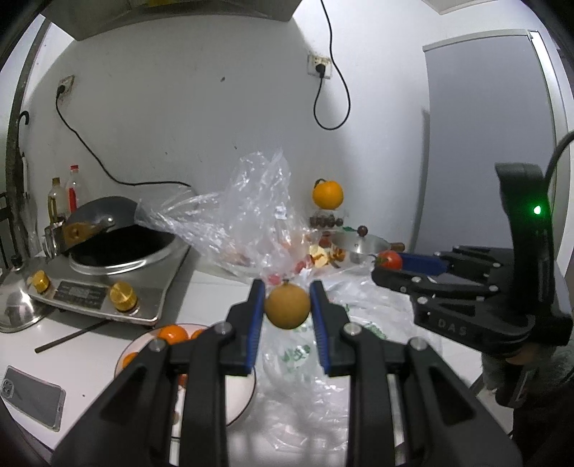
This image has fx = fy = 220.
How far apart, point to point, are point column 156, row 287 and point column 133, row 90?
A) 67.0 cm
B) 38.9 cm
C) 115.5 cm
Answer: A)
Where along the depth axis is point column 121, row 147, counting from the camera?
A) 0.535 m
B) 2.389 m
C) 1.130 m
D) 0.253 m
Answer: A)
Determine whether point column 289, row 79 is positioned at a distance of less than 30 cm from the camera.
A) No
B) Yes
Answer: A)
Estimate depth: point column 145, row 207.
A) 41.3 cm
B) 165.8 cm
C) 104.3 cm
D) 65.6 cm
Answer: A)
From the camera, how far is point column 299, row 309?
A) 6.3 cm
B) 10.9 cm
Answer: B)
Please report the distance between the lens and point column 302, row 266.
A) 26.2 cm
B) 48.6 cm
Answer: B)
